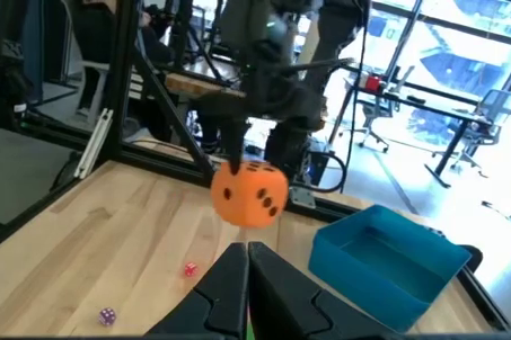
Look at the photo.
the die at (249, 193) est. width:
10.6 centimeters
depth to the blue plastic tray:
68.7 centimeters
the blue plastic tray at (382, 259) distance from the die at (249, 193):
36.0 centimeters
the die at (249, 193) depth value:
47.9 centimeters
